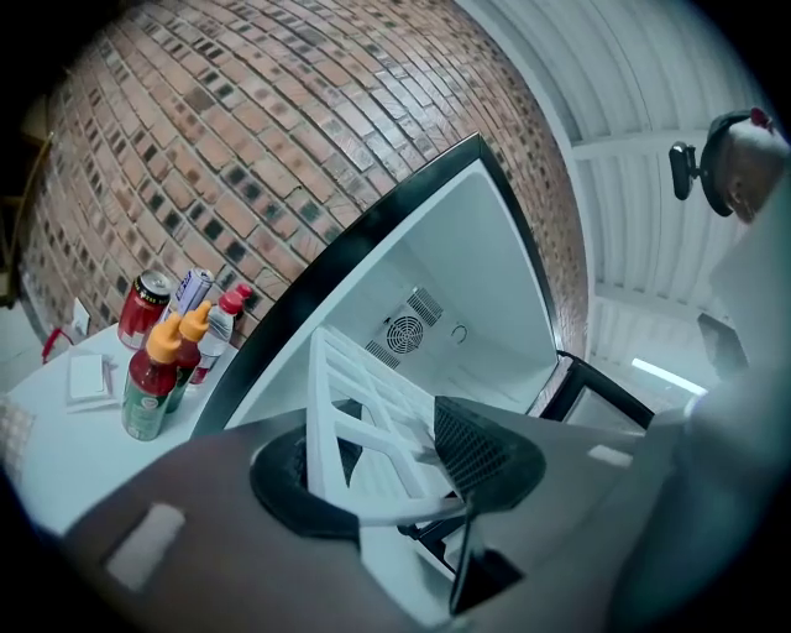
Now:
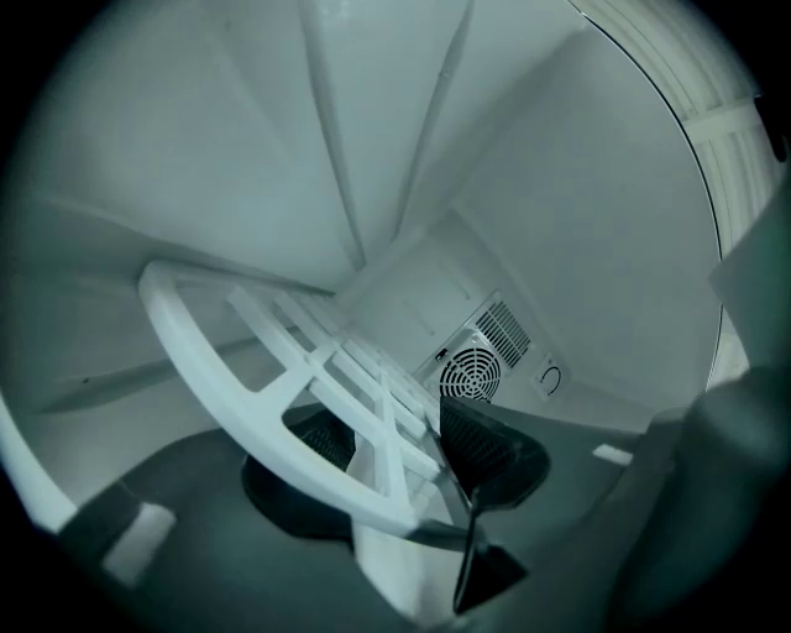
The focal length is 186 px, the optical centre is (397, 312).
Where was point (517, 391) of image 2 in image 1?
[436, 341]
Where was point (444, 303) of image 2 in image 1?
[386, 291]
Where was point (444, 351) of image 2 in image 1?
[388, 319]
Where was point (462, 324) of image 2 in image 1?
[398, 302]
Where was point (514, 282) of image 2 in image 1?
[431, 275]
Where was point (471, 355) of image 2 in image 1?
[404, 320]
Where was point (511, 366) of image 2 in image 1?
[430, 325]
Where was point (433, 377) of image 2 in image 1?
[382, 334]
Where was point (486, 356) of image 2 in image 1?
[413, 320]
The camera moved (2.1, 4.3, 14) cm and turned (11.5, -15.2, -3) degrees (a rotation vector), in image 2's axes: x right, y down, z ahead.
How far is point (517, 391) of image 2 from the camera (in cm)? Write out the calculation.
Same point in image 1: (436, 341)
Lens distortion: too large to triangulate
Estimated depth ~ 22.9 cm
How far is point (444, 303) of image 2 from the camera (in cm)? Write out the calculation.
Same point in image 1: (386, 291)
Lens distortion: small
Without the rotation = (386, 291) rotated by (-11.5, 15.2, 3) degrees = (436, 329)
Parallax in y = 329 - 303 = 26 px
Pixels from centre = 329 - 312 = 17 px
Depth = (focal length * move down - pixels from centre * move ahead) / parallax = (186 * 4.3 - 17 * 14) / 26 = (799.8 - 238) / 26 = 561.8 / 26 = 21.6 cm
